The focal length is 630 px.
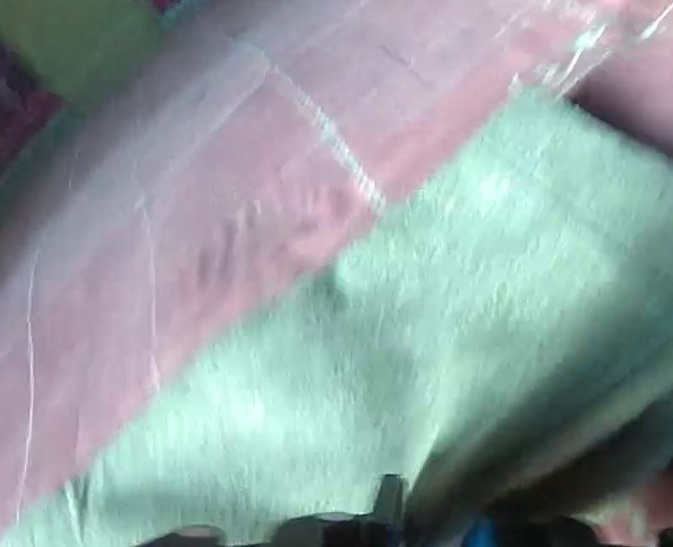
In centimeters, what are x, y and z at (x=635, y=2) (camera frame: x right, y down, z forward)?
(13.5, -13.4, 25.7)

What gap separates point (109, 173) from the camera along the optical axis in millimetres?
726

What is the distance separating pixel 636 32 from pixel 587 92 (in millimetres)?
43

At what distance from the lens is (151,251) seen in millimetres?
462

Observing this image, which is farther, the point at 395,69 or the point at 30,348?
the point at 30,348

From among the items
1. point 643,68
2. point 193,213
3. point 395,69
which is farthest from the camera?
point 193,213

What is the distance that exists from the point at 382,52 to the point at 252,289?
0.192 m

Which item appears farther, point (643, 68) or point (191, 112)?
point (191, 112)

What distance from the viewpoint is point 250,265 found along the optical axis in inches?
13.51

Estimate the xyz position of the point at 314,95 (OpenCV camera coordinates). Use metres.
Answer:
(-0.018, -0.126, 0.438)

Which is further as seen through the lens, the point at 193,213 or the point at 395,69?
the point at 193,213

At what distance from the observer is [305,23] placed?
1.898 ft

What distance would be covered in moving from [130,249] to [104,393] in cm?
15.5

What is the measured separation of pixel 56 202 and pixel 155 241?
508 mm

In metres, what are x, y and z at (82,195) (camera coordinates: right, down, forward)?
(-0.327, -0.105, 0.763)

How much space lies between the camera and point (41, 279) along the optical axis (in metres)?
0.654

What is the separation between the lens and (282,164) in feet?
1.298

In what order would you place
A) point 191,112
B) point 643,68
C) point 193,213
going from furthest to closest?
point 191,112, point 193,213, point 643,68

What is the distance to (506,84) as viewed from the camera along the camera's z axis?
282 millimetres

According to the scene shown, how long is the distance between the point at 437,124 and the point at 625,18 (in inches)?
4.14

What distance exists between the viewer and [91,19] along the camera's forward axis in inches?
63.04

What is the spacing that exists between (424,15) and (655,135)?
0.251 m

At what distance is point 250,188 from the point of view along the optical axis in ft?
1.335
